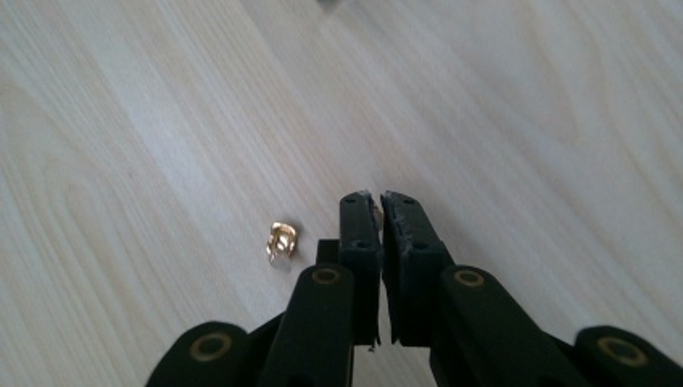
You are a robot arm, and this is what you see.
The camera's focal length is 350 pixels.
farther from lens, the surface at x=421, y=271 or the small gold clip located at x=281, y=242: the small gold clip located at x=281, y=242
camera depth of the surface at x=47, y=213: 136 mm
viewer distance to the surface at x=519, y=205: 125 mm
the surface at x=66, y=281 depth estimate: 134 mm
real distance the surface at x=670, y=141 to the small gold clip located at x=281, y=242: 142 mm
